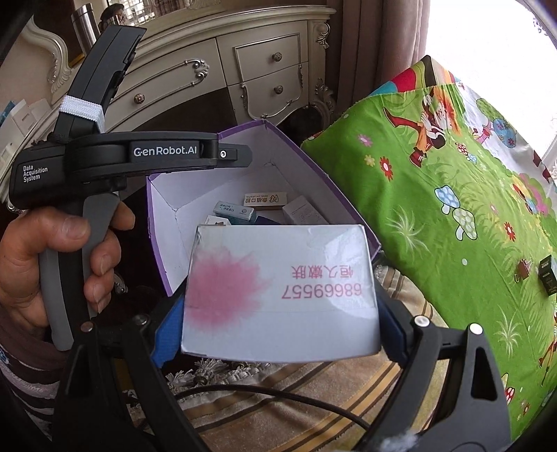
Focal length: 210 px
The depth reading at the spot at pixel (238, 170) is 42.5 centimeters.
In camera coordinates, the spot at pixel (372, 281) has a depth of 8.8 centimeters.
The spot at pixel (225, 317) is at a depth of 8.0 centimeters.
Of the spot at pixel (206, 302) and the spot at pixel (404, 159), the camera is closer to the spot at pixel (206, 302).
